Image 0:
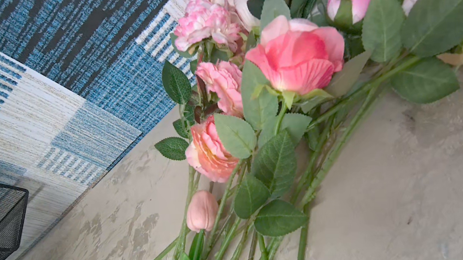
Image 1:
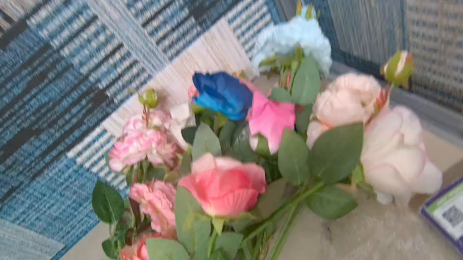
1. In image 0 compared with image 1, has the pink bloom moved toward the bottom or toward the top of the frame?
toward the top
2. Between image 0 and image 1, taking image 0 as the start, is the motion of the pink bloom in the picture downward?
yes
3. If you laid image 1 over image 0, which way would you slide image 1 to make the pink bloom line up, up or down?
up
